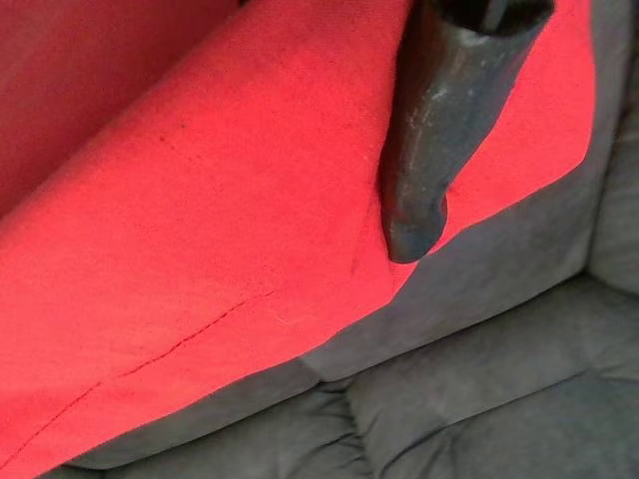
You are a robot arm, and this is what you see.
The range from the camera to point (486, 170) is 9 cm.
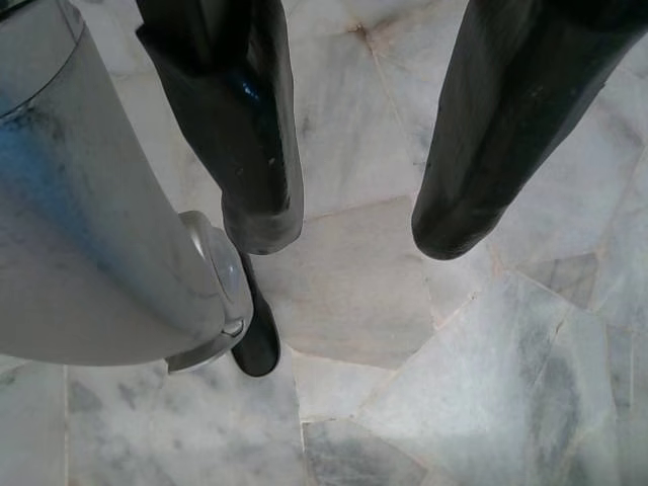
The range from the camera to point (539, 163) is 6 cm.
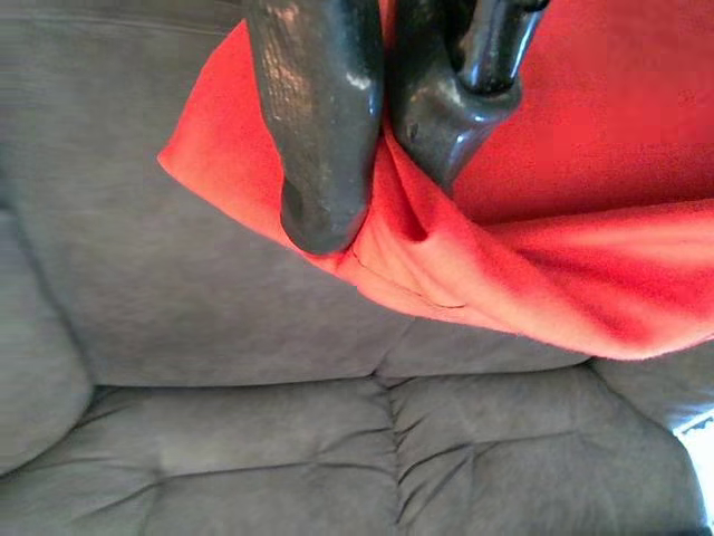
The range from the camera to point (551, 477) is 81 cm.
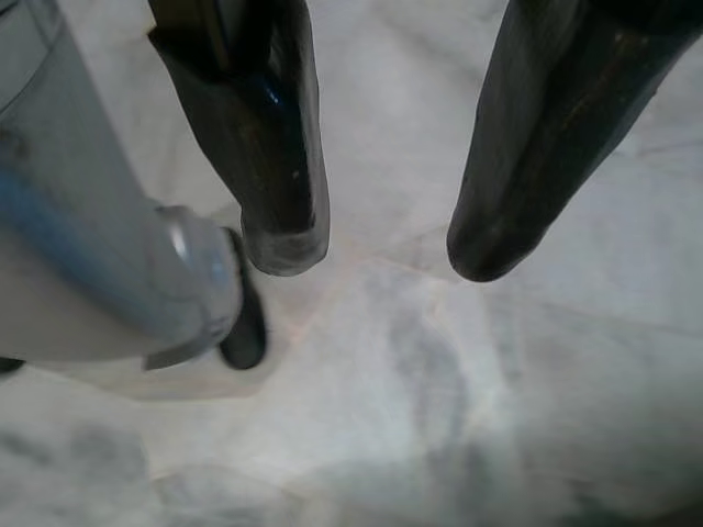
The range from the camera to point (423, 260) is 61 cm.
